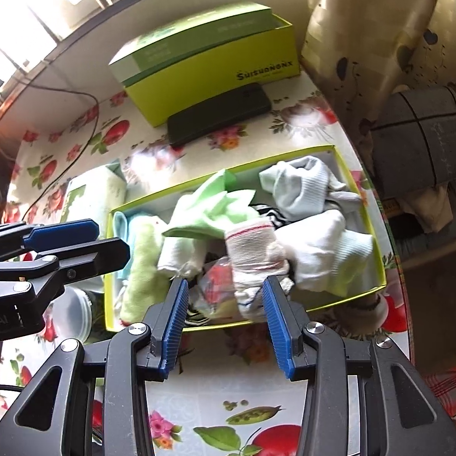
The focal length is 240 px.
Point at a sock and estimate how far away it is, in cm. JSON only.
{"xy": [257, 257], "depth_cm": 16.6}
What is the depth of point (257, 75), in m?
0.320
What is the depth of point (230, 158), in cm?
29.5
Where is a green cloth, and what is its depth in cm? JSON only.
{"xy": [203, 213], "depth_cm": 20.1}
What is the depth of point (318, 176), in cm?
18.6
